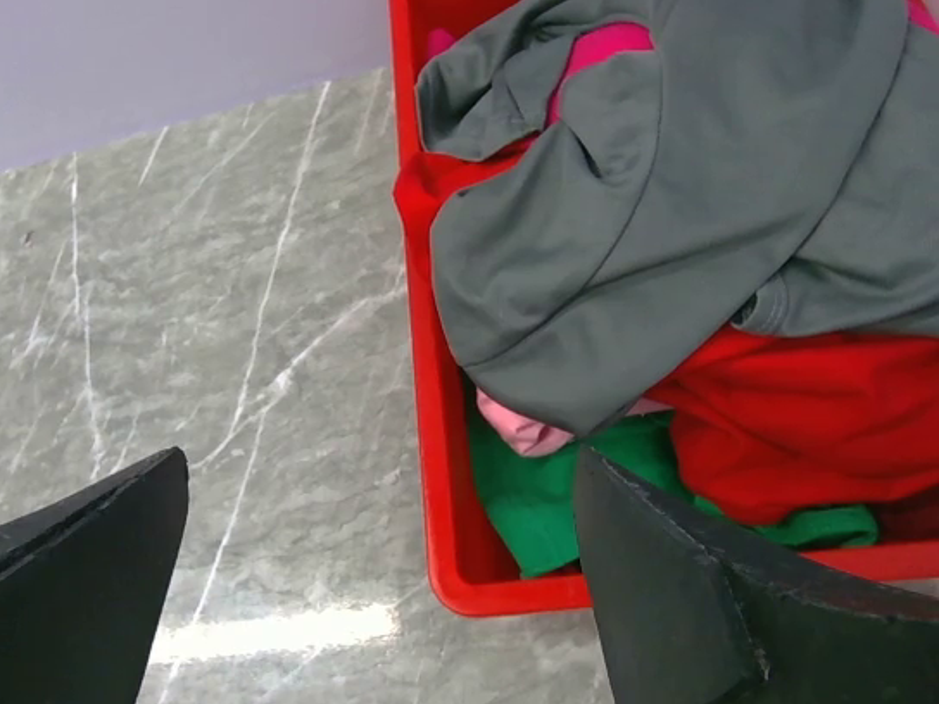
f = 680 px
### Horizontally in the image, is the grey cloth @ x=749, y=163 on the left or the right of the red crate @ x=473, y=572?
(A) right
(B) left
A

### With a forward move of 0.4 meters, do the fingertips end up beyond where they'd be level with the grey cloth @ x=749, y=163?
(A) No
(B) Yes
B

